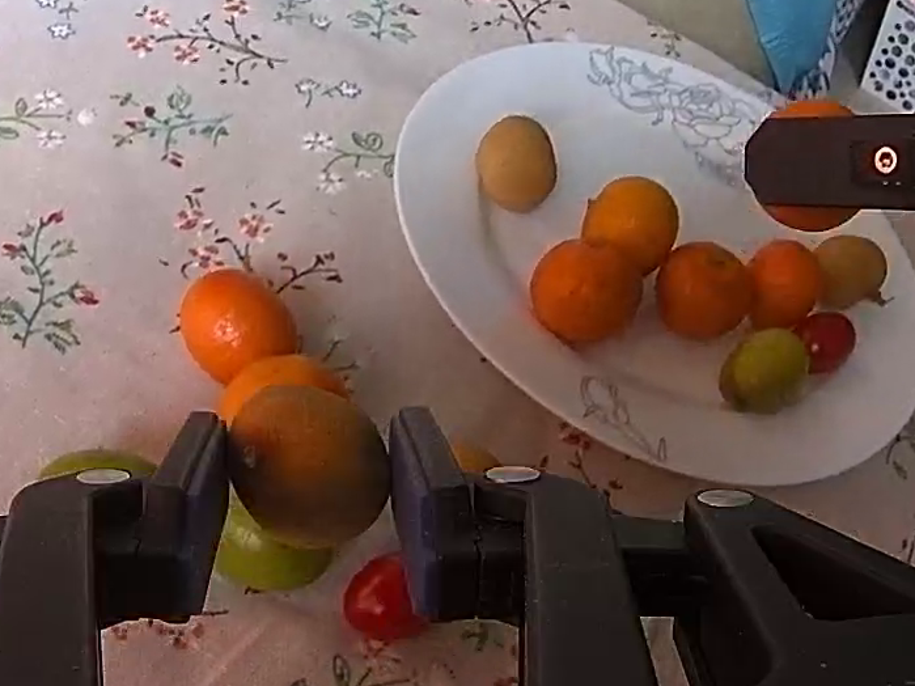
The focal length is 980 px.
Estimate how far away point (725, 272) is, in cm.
28.3
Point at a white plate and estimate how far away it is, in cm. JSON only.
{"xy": [617, 113], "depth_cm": 37.2}
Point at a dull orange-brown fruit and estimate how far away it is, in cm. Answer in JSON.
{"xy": [588, 289], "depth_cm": 27.2}
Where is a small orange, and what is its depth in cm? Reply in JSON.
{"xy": [232, 320], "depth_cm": 24.6}
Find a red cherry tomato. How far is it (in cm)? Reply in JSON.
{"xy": [377, 597], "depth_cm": 20.6}
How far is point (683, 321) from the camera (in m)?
0.286
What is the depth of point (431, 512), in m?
0.112
